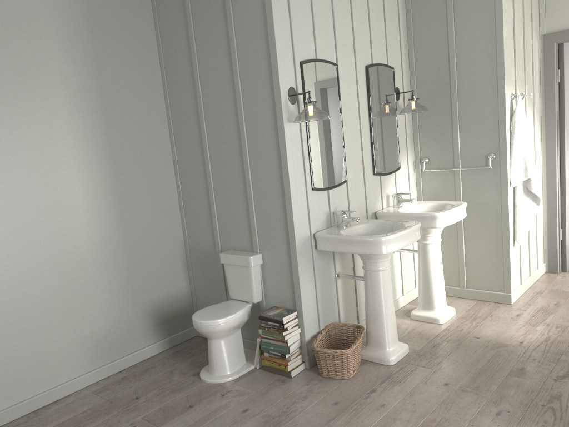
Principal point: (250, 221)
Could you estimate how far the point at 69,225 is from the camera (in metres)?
3.31

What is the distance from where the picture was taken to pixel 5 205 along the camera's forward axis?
302 cm

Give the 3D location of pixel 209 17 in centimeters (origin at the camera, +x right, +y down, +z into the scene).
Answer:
(-27, -139, 334)

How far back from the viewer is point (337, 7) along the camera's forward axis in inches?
136

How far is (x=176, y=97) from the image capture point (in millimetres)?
3742

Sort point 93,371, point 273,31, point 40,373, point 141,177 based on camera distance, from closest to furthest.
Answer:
1. point 273,31
2. point 40,373
3. point 93,371
4. point 141,177

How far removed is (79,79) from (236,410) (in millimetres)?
2378

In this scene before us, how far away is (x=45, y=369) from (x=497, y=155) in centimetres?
369

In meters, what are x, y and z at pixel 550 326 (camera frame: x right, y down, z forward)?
(2.17, 0.76, 3.55)

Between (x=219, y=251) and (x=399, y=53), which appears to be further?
(x=399, y=53)

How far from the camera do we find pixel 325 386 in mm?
3061

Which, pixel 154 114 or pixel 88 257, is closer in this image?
pixel 88 257

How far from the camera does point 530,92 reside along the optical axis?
4.28 metres

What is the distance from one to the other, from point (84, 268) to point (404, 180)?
2706 mm

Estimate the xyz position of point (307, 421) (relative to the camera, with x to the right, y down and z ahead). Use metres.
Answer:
(0.31, 1.10, 2.71)

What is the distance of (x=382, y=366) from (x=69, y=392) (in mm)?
2110

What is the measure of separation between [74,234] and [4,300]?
60cm

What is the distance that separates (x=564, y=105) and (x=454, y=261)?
1.74m

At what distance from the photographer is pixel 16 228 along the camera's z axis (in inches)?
121

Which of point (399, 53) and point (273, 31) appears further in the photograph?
point (399, 53)

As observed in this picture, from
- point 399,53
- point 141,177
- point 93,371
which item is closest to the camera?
point 93,371

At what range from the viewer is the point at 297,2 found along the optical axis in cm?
314

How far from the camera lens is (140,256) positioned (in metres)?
3.72
